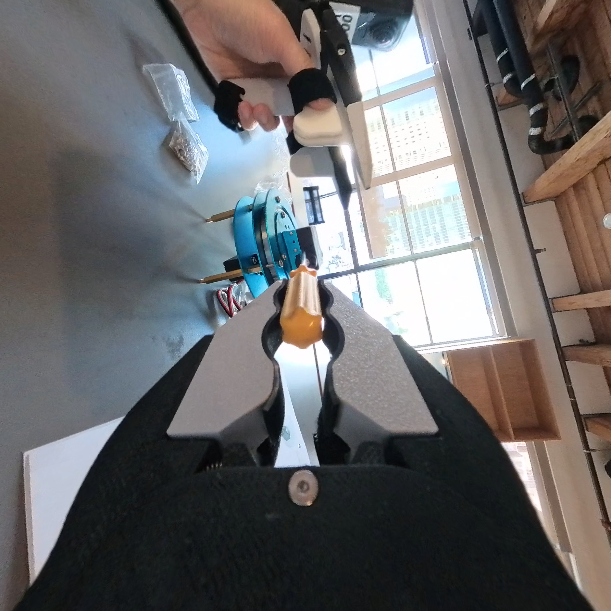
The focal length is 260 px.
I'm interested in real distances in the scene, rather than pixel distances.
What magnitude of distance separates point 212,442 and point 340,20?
13.59 inches

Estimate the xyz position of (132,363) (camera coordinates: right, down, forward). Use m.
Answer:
(-0.102, 0.034, 0.155)

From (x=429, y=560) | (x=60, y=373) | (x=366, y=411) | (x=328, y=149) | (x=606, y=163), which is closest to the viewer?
(x=429, y=560)

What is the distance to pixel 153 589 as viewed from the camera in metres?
0.039

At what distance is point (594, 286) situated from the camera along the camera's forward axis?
2569mm

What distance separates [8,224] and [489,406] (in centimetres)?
368.0

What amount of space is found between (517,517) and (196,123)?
1.190ft

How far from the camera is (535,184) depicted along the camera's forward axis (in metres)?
2.690

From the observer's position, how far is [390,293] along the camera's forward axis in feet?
11.770

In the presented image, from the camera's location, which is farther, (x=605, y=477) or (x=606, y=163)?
(x=605, y=477)

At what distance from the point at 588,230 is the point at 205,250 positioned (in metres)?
3.714

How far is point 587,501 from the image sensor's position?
100.67 inches

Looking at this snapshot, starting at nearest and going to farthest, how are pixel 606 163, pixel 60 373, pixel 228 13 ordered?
pixel 60 373, pixel 228 13, pixel 606 163

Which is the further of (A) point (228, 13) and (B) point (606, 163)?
(B) point (606, 163)

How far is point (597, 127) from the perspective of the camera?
192.6 cm

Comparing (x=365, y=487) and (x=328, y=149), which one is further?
(x=328, y=149)

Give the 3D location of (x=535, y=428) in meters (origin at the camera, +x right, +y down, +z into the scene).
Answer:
(2.416, 1.290, 2.732)

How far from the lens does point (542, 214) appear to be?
290.4cm

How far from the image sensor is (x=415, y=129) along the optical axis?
11.986 ft

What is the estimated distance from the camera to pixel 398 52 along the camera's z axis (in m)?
3.778

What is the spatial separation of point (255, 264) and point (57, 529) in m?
0.182

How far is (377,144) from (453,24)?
63.08 inches

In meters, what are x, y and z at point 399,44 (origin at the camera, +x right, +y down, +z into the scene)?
(1.355, -3.784, 3.783)
